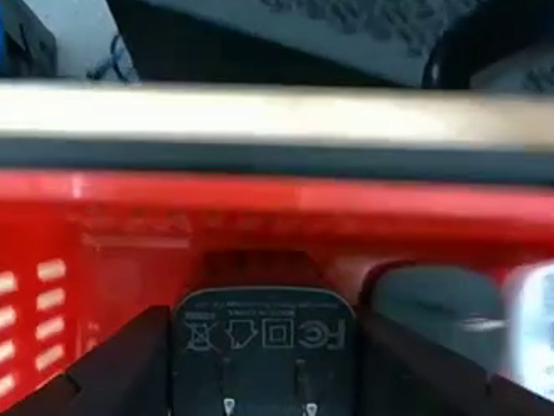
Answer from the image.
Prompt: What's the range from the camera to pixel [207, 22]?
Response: 0.417m

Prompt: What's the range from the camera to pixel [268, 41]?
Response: 0.426m

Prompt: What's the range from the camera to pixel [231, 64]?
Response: 0.477m

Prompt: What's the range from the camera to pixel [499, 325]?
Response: 0.117m

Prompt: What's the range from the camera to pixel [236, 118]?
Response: 0.147m

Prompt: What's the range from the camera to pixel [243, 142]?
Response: 0.130m

